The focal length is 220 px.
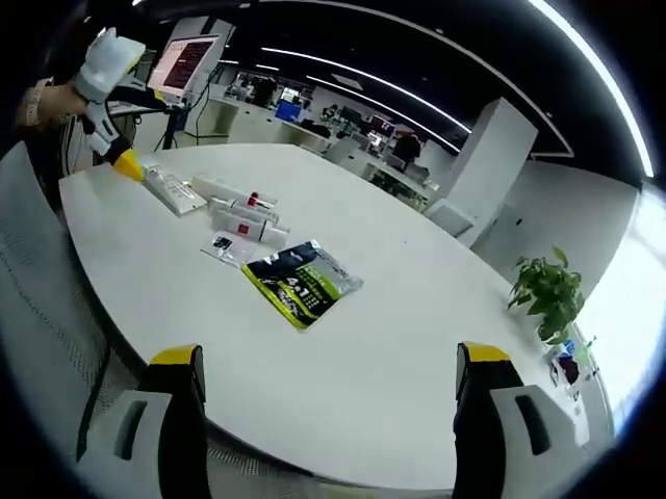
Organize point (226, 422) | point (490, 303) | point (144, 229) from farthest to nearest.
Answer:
point (490, 303), point (144, 229), point (226, 422)

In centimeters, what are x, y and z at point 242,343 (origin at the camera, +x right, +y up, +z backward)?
(-8.6, -9.3, -19.0)

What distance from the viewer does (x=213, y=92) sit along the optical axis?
2457mm

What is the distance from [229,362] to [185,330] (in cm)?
5.3

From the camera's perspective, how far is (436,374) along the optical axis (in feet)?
0.837

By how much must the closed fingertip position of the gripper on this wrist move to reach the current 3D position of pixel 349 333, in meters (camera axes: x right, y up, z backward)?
(0.013, -0.050, -0.135)

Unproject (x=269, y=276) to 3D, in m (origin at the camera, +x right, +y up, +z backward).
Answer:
(-0.080, -0.035, -0.278)

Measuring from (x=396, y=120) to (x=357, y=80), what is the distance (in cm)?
144.5

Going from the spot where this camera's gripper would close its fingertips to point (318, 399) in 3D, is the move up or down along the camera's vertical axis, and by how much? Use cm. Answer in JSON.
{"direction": "down", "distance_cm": 8.9}

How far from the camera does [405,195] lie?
336.0 centimetres

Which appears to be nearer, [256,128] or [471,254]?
[471,254]

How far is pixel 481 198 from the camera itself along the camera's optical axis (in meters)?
2.327

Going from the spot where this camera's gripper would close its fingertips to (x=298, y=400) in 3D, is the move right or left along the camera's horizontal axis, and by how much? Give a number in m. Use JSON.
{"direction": "left", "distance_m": 0.041}

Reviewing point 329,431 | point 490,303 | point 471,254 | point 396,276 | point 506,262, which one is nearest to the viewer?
point 329,431

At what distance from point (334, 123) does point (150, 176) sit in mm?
5679

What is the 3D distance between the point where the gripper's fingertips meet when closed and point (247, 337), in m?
0.122

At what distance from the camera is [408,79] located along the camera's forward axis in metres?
3.155

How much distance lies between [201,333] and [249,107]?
3393 millimetres

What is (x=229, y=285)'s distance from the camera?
0.239 meters

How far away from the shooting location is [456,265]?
70.5 cm

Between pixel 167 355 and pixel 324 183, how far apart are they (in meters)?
0.730

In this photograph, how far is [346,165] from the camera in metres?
2.281

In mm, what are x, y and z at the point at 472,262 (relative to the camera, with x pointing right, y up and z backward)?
(683, -62, -889)

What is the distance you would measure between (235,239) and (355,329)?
21.2 cm

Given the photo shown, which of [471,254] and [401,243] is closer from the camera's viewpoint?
[401,243]

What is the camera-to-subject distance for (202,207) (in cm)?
33.1

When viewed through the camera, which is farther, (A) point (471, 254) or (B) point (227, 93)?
(B) point (227, 93)
